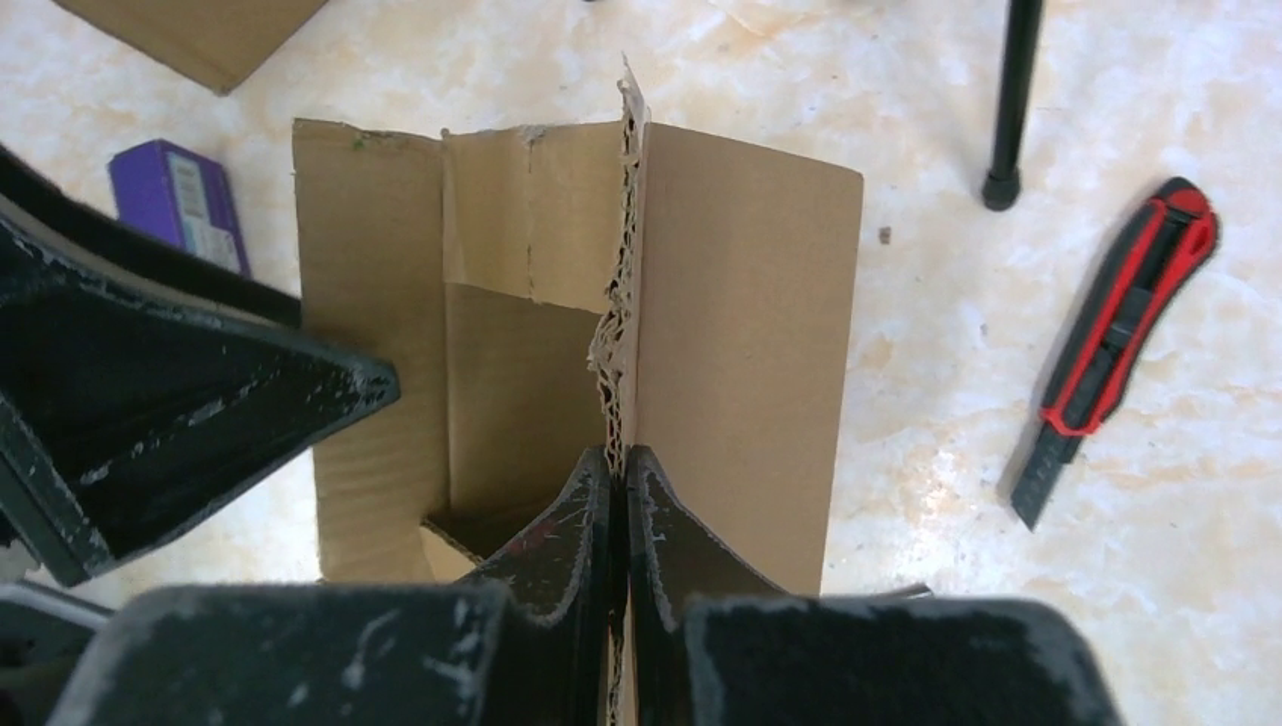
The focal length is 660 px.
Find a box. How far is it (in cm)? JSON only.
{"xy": [572, 268], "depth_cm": 17.6}
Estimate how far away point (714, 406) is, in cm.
19.8
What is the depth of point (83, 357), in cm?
13.3
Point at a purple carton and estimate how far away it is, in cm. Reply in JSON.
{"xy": [171, 189], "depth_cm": 39.1}
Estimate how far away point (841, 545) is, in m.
0.36
